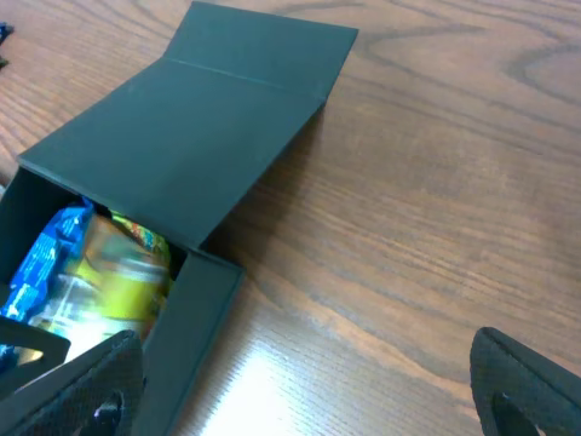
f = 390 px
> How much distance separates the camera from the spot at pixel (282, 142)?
0.318 metres or so.
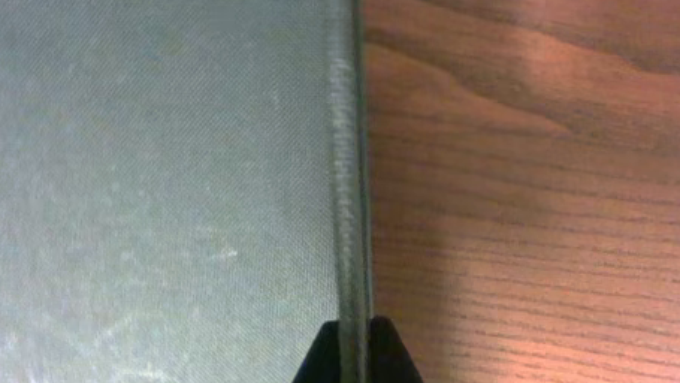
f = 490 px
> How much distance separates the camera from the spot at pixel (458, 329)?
0.134 metres or so.
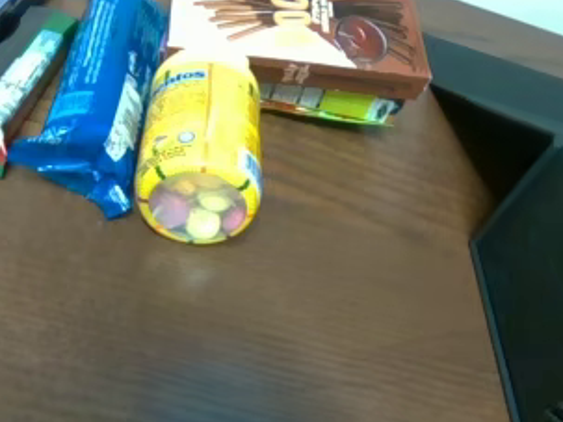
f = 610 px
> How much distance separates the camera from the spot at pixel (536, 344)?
0.286 metres or so.
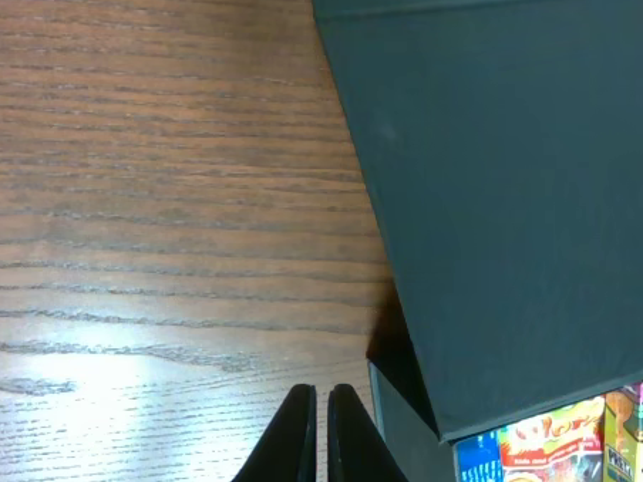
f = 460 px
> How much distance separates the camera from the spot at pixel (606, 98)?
0.218 metres or so.
